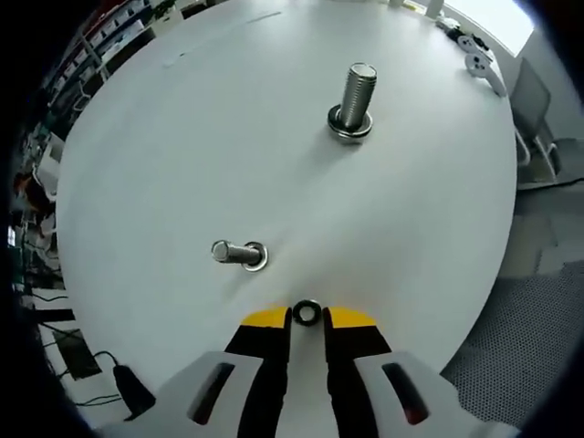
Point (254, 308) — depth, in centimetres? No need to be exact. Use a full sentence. In this image, the depth of point (254, 308) is roughly 12 centimetres.
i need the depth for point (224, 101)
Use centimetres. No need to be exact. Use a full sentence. The distance from the camera to point (224, 101) is 16 centimetres.
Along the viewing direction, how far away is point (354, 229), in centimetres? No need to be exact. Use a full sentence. In this image, the depth of point (354, 229) is roughly 13 centimetres.
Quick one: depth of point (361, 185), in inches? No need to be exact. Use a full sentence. Measured from the camera, point (361, 185) is 5 inches away.
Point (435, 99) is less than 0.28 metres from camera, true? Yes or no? yes
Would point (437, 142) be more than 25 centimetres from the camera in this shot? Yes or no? no
